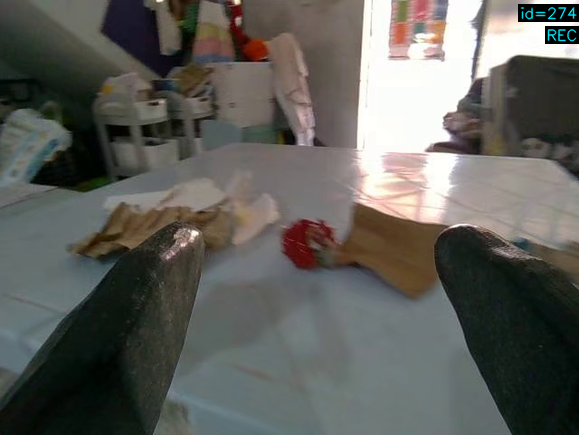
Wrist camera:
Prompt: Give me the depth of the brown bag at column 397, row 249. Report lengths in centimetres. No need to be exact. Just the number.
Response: 35

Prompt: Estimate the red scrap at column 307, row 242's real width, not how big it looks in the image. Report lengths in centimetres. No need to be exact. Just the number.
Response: 5

